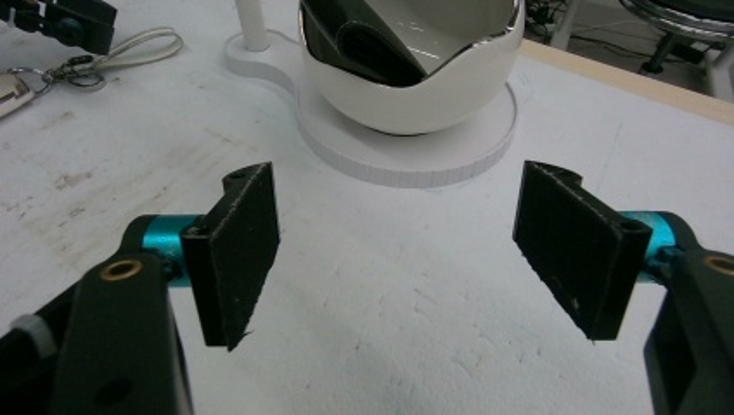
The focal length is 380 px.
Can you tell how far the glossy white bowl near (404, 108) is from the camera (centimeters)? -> 20.5
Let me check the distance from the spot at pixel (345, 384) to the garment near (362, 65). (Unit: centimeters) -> Not in view.
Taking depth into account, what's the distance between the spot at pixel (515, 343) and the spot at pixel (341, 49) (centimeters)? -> 16.3
